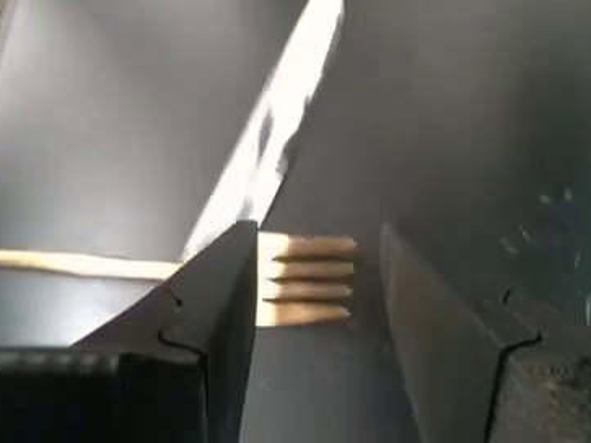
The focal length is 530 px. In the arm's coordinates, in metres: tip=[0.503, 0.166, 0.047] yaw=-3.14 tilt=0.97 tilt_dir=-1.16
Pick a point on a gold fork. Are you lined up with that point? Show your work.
Gold fork: pixel (306, 269)
Where the gripper would land, going straight down: (370, 274)
Offset right in the image ≈ -0.016 m
Offset up in the image ≈ 0.002 m
Image right, in the arm's axes = (cos(yaw), sin(yaw)) = (cos(-3.14), sin(-3.14)) = (-1.000, -0.002)
Image up, in the arm's axes = (-sin(yaw), cos(yaw)) = (0.002, -1.000)
Move = offset right · image right + offset up · image up = -0.016 · (-1.000, -0.002) + 0.002 · (0.002, -1.000) = (0.016, -0.002) m
Target = tip + move = (0.503, 0.166) + (0.016, -0.002) = (0.519, 0.164) m
Length of the move = √(0.016² + (-0.002)²) = 0.016 m
Lined up (within 0.02 m)? 0.016 < 0.02, so yes
